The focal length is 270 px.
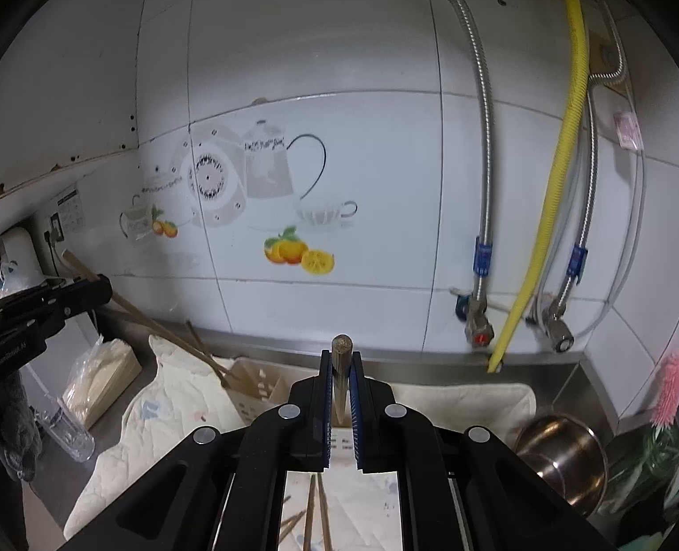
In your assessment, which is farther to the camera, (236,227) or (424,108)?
(236,227)

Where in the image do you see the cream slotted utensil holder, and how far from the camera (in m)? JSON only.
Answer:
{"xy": [254, 388], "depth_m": 0.372}

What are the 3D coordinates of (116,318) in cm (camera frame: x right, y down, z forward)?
(-56.7, 9.9, 51.4)

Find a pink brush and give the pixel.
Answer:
[670, 388]

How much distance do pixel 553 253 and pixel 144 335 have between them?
77.5 cm

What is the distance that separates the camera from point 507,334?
0.341 m

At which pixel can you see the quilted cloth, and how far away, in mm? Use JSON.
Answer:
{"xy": [170, 415], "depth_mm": 395}

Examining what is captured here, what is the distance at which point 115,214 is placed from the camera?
0.399 metres

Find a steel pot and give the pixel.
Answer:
(559, 455)

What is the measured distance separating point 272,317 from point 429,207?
0.946 feet

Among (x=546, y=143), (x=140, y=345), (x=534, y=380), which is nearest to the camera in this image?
(x=546, y=143)

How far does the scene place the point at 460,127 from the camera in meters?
0.253

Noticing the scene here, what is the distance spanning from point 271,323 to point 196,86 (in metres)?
0.392

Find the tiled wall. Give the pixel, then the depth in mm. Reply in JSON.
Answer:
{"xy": [382, 189], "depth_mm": 307}

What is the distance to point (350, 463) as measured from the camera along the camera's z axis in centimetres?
33.7

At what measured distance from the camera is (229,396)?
12.48 inches

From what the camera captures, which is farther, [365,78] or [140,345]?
[140,345]

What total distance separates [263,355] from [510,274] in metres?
0.402

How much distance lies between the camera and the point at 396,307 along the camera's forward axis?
37.5cm

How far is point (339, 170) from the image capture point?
1.003 feet

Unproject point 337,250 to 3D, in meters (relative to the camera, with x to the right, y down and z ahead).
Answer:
(-0.003, -0.033, 0.354)

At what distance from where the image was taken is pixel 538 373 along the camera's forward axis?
34.7 centimetres
